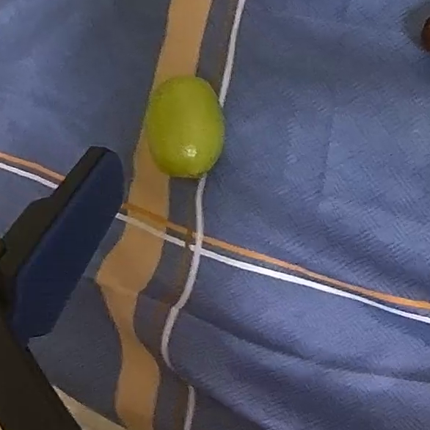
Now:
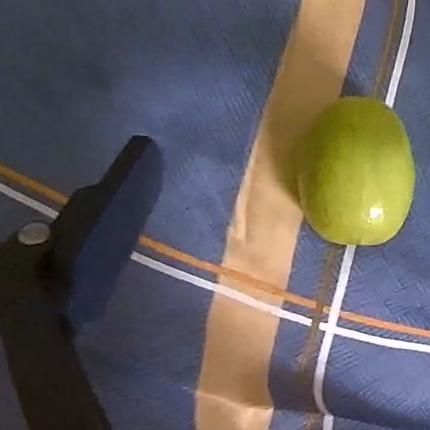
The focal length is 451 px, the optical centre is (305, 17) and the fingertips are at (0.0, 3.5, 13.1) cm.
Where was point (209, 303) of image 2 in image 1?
[123, 230]
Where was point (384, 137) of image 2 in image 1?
[187, 99]
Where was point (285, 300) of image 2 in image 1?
[167, 227]
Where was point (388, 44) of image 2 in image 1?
[226, 37]
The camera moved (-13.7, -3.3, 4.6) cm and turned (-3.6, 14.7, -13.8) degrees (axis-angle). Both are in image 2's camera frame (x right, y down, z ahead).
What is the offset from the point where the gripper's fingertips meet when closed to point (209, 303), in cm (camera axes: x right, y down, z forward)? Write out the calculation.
Match in image 1: (123, 230)
Lens distortion: too large to triangulate
Estimated depth ~ 13.6 cm
Right of the camera ~ -3.5 cm
Down from the camera ~ 10.3 cm
Offset = (right, down, depth) - fingertips = (-3.5, 10.3, 13.6) - (0.0, 3.5, 13.1) = (-3.5, 6.8, 0.5) cm
Between the fingers? no
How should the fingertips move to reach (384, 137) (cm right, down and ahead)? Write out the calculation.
Match in image 1: (187, 99)
Lens distortion: small
With the camera's turn undone = (187, 99) rotated by (3.6, -14.7, 13.8) degrees = (39, 29)
Disparity in x = 39 - 384 = -345 px
Pixels from centre = 39 - 305 = -266 px
Depth = (focal length * move right - pixels from centre * move ahead) / disparity = (451 * (-13.7) - (-266) * 4.6) / (-345) = (-6178.7 - (-1223.6)) / (-345) = -4955.1 / (-345) = 14.4 cm
Right of the camera ~ 2.6 cm
Down from the camera ~ 4.0 cm
Offset = (right, down, depth) - fingertips = (2.6, 4.0, 14.4) - (0.0, 3.5, 13.1) = (2.6, 0.5, 1.3) cm
Between the fingers? maybe
